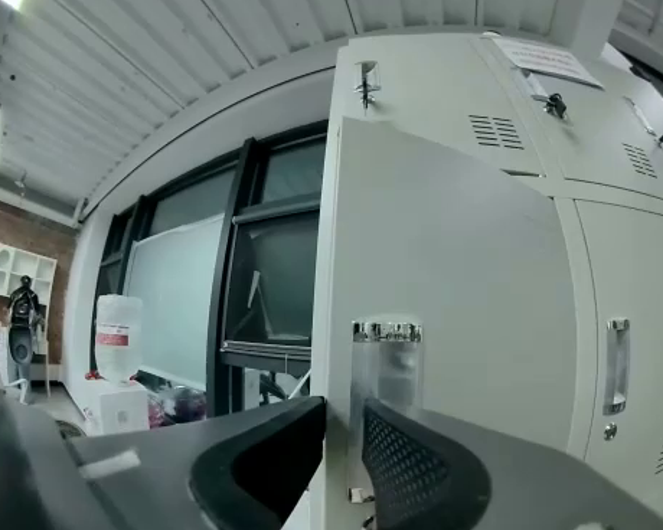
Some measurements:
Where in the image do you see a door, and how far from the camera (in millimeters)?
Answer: 463,298, 122 millimeters
